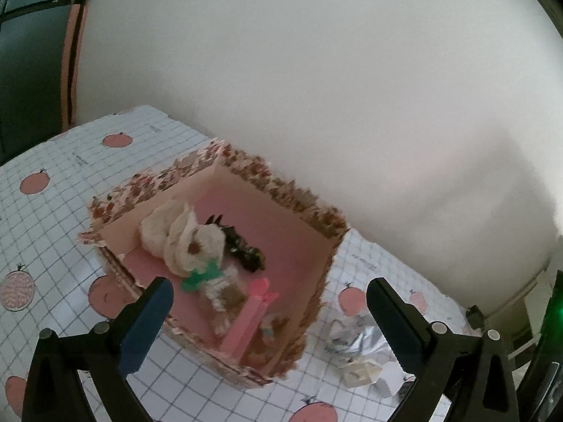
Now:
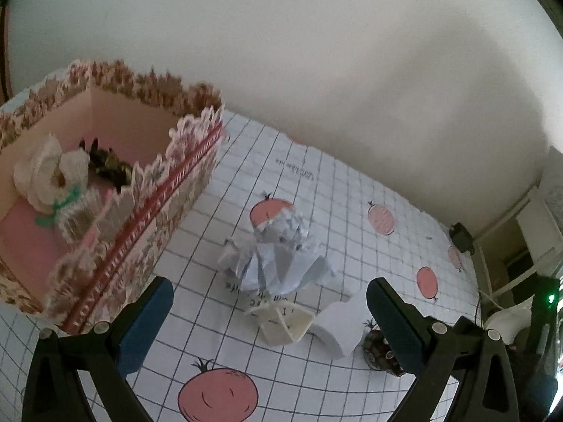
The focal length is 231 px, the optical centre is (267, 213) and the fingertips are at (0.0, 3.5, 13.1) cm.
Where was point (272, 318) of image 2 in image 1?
[352, 370]
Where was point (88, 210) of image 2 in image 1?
[235, 286]
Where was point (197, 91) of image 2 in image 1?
[329, 210]
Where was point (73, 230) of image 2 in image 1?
[223, 302]
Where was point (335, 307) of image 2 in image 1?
[389, 364]
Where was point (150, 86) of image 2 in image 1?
[286, 190]
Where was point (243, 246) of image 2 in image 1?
[349, 325]
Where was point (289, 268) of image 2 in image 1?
[378, 339]
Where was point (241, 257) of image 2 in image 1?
[352, 333]
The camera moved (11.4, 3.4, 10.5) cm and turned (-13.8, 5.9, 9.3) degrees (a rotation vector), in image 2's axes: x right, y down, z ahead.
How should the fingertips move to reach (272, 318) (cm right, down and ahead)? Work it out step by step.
In image 1: (352, 370)
Lens distortion: too large to triangulate
Estimated depth: about 18.1 cm
Right of the camera: about 0.4 cm
Down from the camera: about 8.9 cm
Offset = (right, down, depth) - fingertips = (0.4, 8.9, 18.1) - (0.0, 3.5, 13.1) = (0.4, 5.4, 5.0) cm
Would the fingertips close on that exact spot? no
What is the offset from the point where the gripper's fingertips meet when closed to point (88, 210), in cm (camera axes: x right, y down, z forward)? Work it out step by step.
In image 1: (235, 286)
Lens distortion: too large to triangulate
Estimated depth: about 17.2 cm
Right of the camera: about -17.3 cm
Down from the camera: about -0.3 cm
Offset = (right, down, depth) - fingertips = (-17.3, -0.3, 17.2) - (0.0, 3.5, 13.1) = (-17.3, -3.8, 4.1) cm
Would the fingertips close on that exact spot? no
